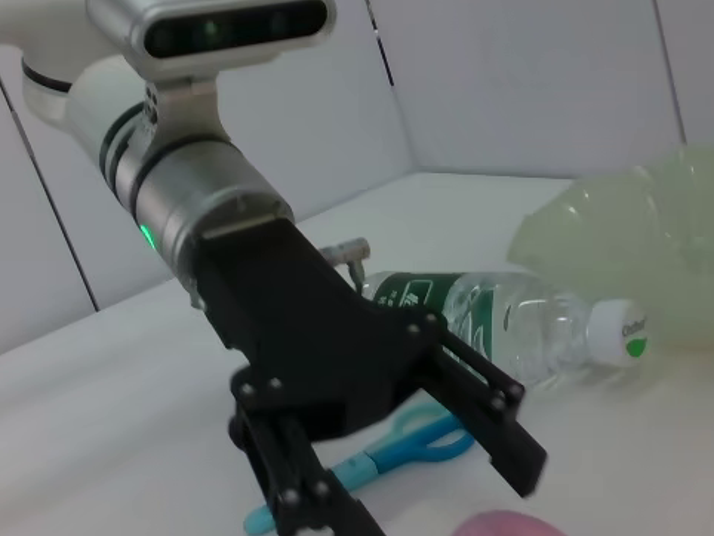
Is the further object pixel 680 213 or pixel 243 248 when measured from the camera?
pixel 680 213

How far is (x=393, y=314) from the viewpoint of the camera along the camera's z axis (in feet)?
1.095

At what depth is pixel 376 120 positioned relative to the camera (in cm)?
104.4

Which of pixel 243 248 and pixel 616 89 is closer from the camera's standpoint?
pixel 243 248

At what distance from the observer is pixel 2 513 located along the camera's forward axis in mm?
547

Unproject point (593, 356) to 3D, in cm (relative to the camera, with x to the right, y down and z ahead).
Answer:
(11.6, 4.3, 44.8)

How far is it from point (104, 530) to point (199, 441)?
0.085m

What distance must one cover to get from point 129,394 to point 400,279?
0.254 m

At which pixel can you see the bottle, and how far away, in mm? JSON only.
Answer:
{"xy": [510, 319], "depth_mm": 470}

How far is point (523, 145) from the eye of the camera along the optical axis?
88.4cm

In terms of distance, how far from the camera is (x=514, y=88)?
2.813 ft

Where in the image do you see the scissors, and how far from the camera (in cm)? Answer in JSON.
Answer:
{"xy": [408, 444], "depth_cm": 46.1}

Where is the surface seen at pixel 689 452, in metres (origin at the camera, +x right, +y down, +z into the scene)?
(0.144, 0.080, 0.398)

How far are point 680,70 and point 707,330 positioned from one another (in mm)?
270

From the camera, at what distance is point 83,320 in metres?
0.901

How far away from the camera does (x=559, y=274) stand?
1.852 feet

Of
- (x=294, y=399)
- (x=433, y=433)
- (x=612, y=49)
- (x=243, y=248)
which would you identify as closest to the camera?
(x=294, y=399)

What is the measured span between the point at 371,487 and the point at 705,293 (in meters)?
0.223

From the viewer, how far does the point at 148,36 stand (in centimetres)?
31.8
